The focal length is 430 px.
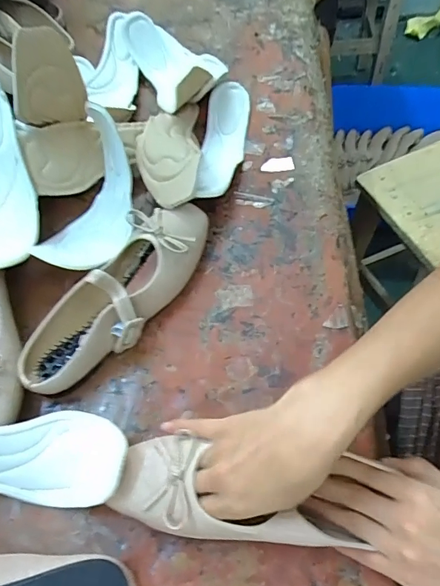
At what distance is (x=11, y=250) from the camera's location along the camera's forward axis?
0.447m

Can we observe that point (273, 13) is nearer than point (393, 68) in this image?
Yes

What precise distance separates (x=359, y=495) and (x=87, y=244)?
0.379 metres

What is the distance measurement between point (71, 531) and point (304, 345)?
268 millimetres

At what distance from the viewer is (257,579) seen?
324mm

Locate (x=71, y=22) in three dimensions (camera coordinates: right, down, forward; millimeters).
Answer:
(-247, -444, 766)

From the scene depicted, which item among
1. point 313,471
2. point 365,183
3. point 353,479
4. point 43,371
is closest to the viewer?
point 313,471

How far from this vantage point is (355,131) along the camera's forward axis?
1454mm

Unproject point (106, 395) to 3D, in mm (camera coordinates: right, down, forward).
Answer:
(-110, 101, 414)

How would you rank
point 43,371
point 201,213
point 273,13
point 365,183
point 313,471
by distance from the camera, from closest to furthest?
point 313,471, point 43,371, point 201,213, point 273,13, point 365,183

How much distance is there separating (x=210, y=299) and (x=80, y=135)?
255 millimetres

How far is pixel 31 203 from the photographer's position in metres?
0.486

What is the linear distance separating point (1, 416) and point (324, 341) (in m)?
0.305

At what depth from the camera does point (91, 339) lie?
0.410 m

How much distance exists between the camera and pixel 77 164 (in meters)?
0.520

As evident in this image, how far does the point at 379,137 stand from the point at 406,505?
1.346 meters

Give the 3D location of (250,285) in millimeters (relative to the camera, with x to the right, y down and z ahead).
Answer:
(32, -7, 469)

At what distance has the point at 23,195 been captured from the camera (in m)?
0.488

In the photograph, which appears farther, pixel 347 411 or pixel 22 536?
pixel 22 536

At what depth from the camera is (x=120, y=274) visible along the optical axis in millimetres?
478

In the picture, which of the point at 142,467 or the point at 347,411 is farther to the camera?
the point at 142,467

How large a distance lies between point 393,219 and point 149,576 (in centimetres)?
65.6

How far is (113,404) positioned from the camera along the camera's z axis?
1.342ft
